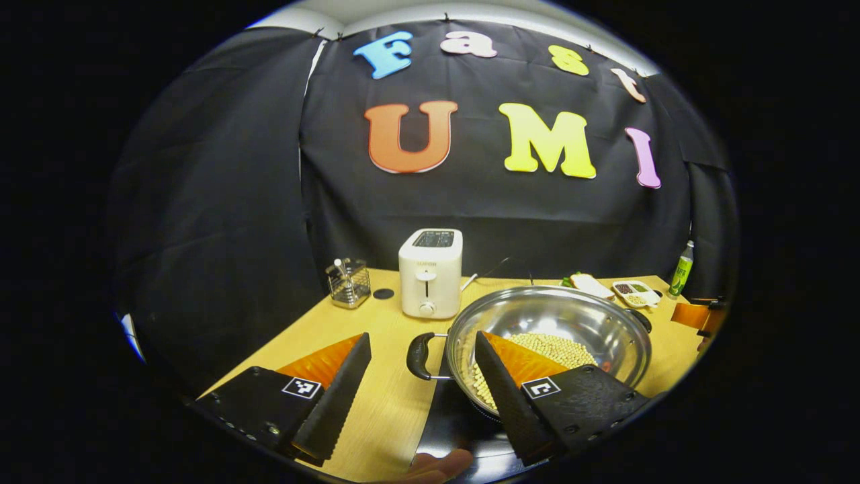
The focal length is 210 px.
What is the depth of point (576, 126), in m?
0.521
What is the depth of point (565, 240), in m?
0.617
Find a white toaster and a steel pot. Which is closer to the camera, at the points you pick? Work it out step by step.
White toaster: at (431, 251), depth ≈ 38.6 cm
Steel pot: at (551, 310), depth ≈ 29.6 cm
Depths: 29.6 < 38.6
Closer: steel pot
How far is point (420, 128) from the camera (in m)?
0.596
